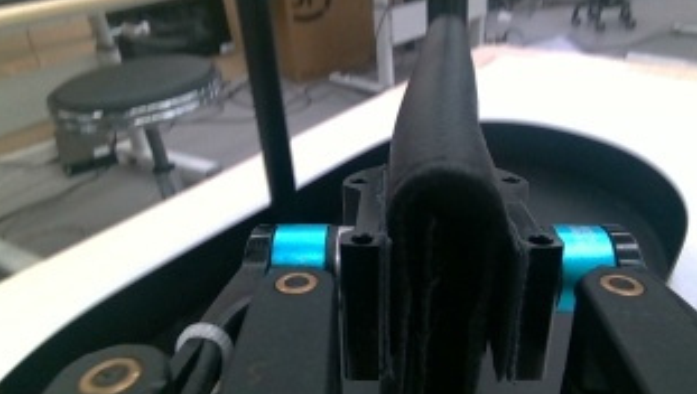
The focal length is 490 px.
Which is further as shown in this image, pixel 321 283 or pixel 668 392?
pixel 321 283

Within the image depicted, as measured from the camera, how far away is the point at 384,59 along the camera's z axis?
2.152 m

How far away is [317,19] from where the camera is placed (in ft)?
7.816

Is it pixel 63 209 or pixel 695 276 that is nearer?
pixel 695 276

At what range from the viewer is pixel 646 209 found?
0.736 feet

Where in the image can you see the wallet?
[447,139]

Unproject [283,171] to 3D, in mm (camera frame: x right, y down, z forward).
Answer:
(-27, -11, 206)

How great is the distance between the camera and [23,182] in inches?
71.51

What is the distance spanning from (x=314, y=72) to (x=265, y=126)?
7.799ft

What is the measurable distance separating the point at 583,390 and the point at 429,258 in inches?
1.24

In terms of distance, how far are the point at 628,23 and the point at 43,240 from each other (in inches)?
128.13

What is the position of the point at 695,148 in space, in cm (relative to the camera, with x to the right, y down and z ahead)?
(22.1, -3.1, 29.1)

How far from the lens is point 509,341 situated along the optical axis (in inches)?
3.18

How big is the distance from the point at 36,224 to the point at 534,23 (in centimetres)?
296.6

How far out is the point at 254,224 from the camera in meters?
0.217

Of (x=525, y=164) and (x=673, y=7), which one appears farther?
(x=673, y=7)

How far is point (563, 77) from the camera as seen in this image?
0.420 m

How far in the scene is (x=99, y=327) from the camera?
0.581 ft
